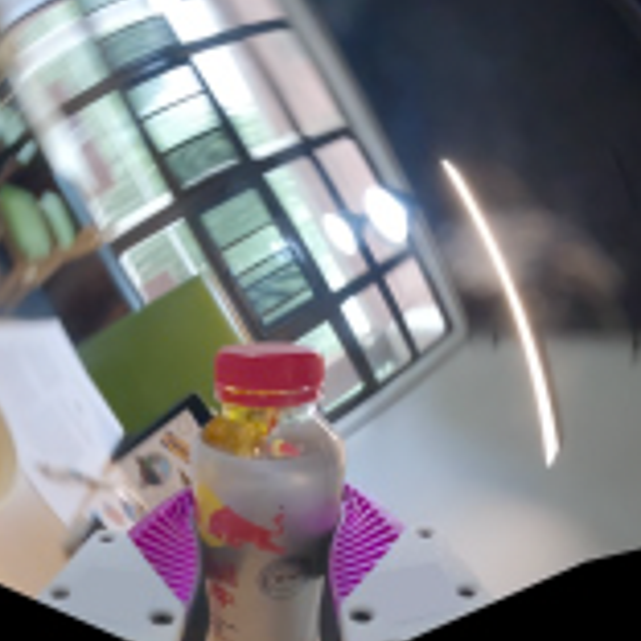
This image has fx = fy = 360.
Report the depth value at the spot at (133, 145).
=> 2.29 m
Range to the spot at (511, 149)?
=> 2.04 m
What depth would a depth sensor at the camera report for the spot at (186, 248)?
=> 2.61 m
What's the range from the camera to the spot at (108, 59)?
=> 1.93 m
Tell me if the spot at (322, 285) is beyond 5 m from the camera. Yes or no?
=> no
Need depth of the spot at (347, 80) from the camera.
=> 2.66 m
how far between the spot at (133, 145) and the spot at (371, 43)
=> 2.12 m
